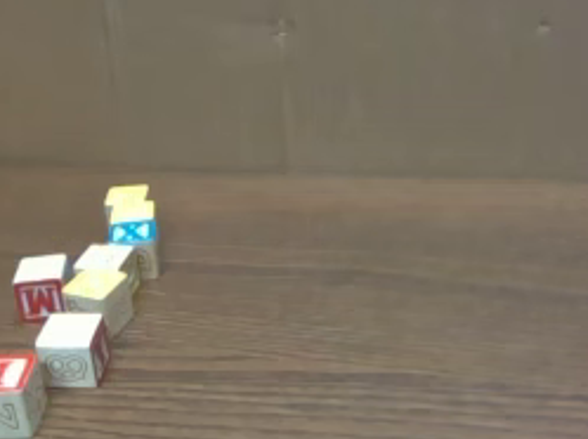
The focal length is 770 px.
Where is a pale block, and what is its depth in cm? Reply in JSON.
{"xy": [5, 385], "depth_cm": 37.5}
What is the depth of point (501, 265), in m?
0.48
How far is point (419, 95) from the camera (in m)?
0.59
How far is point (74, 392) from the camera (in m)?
0.41
